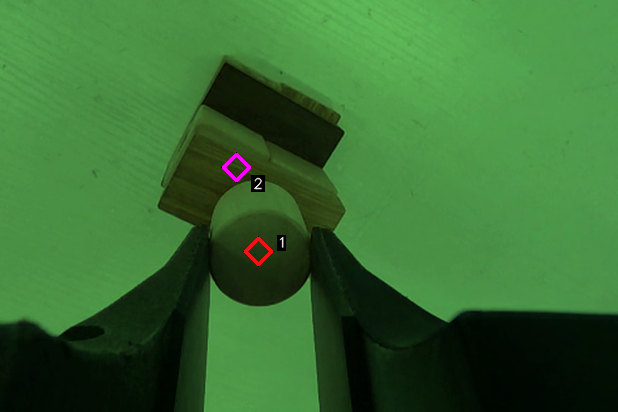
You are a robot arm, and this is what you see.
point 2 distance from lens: 16.7 centimeters
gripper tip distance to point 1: 1.3 centimeters
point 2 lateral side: left
